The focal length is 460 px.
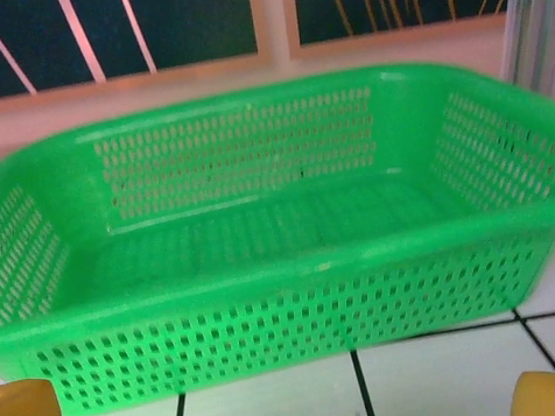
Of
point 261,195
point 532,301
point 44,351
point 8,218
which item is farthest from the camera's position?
point 261,195

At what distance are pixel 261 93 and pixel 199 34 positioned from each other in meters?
0.11

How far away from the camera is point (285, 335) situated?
22.9 cm

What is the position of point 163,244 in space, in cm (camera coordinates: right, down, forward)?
(-9.5, 3.1, 38.4)

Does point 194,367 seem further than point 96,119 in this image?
No

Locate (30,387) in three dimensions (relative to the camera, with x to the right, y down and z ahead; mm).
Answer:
(-47, 34, 84)

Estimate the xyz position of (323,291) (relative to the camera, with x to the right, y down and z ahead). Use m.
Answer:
(0.021, 0.039, 0.210)

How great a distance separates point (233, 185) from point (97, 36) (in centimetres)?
20.4

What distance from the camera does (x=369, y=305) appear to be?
0.23 m

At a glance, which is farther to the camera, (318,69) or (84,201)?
(318,69)

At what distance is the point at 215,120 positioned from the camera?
1.300 feet

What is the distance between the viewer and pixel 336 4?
45.5 centimetres

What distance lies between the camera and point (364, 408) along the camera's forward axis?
0.23 meters

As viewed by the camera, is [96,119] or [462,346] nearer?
[462,346]

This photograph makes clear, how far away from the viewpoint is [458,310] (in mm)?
252

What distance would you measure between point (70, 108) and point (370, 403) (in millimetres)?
418

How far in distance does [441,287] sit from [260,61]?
325mm

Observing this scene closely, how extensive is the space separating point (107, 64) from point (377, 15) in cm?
27.3

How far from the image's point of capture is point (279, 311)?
0.699 ft

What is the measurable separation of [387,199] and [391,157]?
1.98 inches

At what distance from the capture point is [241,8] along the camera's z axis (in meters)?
0.45

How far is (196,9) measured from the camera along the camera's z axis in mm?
449

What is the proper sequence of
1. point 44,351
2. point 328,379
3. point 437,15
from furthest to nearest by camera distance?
point 437,15
point 328,379
point 44,351
